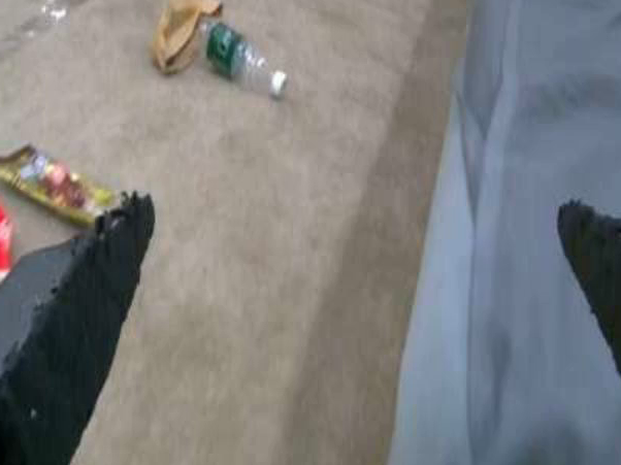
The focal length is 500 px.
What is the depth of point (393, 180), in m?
0.823
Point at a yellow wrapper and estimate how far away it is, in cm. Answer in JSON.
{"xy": [40, 176], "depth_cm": 65.4}
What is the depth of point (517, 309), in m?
0.196
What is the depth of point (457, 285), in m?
0.236
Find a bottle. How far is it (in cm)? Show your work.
Pixel: (233, 58)
Edge pixels: (198, 32), (283, 91)
Size in pixels = √((283 − 198)² + (91 − 32)²) = 103 px
Physical size ≈ 17.7 cm
Distance = focal length × physical size / size in pixels = 500 × 17.7 / 103 = 85.9 cm
